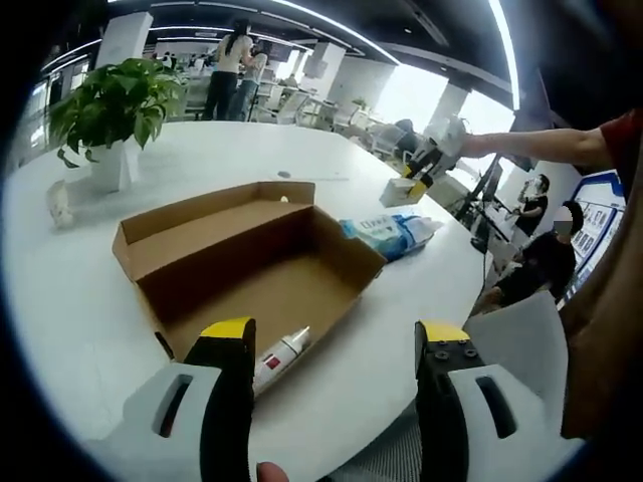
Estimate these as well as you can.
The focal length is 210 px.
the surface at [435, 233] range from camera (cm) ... 66.7
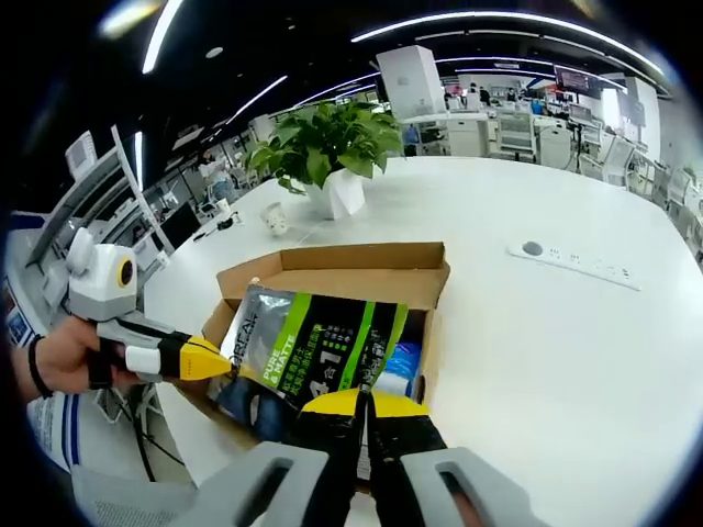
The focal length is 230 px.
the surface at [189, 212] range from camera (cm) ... 189.5
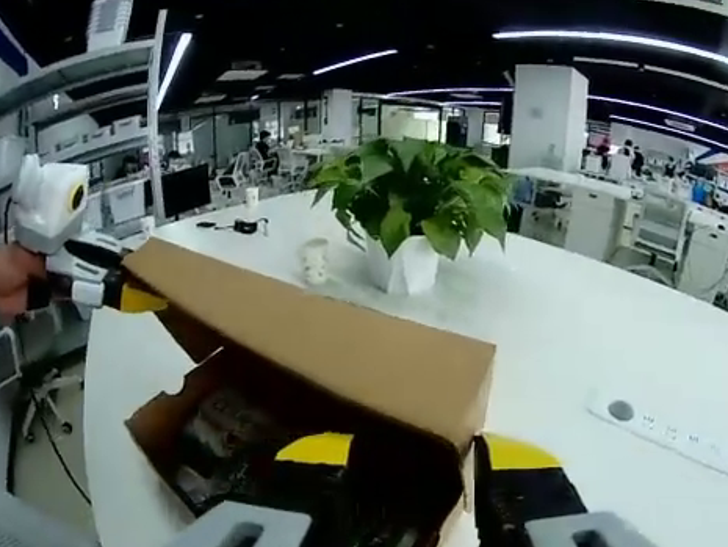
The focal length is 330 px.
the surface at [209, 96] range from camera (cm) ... 538.3
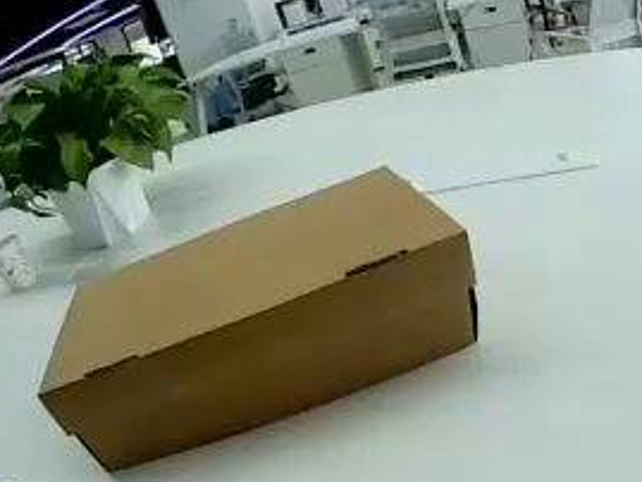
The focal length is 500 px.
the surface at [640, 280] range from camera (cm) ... 33.4
